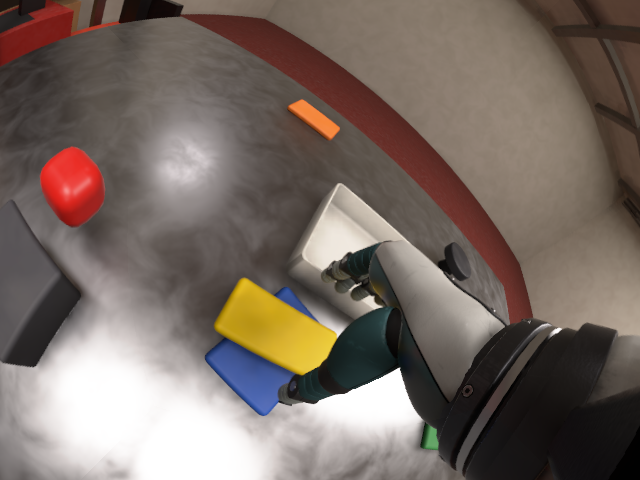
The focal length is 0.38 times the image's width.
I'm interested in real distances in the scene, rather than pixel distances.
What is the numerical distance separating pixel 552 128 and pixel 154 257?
690.5 cm

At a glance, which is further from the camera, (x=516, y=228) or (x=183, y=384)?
(x=516, y=228)

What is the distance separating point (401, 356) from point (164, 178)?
29.5cm

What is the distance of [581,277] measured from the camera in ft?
12.384

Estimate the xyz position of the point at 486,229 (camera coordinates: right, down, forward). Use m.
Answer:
(3.691, -0.233, 4.568)

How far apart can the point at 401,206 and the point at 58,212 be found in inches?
22.96

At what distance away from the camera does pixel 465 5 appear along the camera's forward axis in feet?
8.510

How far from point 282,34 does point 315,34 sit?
31.73 inches

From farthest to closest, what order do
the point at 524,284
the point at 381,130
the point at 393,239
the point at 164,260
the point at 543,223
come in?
the point at 524,284 → the point at 543,223 → the point at 381,130 → the point at 393,239 → the point at 164,260

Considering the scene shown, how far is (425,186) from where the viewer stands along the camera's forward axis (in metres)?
3.176

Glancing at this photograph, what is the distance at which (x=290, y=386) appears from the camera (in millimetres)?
133

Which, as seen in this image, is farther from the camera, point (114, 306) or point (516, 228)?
point (516, 228)

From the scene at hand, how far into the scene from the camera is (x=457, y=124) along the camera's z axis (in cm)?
445.2

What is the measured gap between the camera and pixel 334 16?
365.2 cm

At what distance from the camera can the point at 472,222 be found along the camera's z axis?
3.970 m

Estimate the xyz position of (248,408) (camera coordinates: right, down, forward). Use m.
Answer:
(-0.066, 0.156, 0.184)

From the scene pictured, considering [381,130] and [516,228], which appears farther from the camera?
[516,228]

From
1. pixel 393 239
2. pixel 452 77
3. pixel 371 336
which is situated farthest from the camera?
pixel 452 77

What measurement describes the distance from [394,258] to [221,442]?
8.39 inches

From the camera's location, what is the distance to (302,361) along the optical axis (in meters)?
0.211

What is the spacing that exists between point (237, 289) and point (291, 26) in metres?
6.178

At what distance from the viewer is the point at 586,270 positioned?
369.6 cm

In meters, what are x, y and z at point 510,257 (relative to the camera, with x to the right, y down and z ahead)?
(5.218, 0.479, 5.293)
